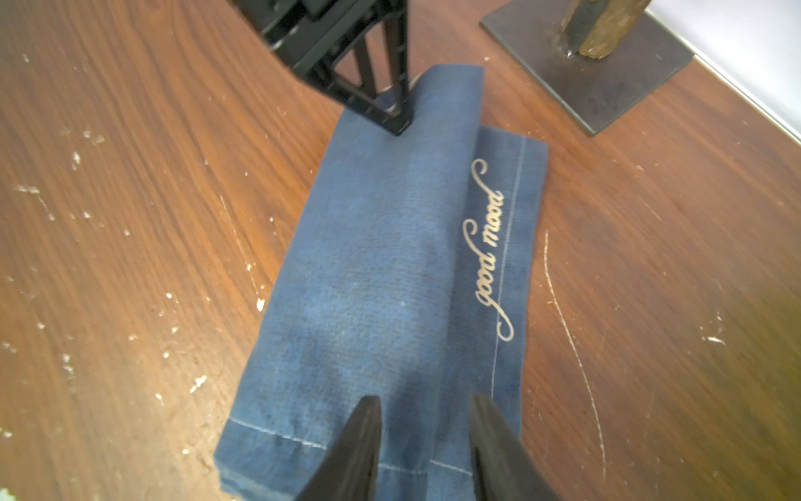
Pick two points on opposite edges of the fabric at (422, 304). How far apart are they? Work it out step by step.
Real size ≈ 15.7 cm
Edges: (285, 256), (524, 340)
Size in the image = √((524 - 285)² + (340 - 256)²) = 253 px
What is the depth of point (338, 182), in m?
0.186
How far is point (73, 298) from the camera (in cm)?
17.7
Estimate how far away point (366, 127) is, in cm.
20.0
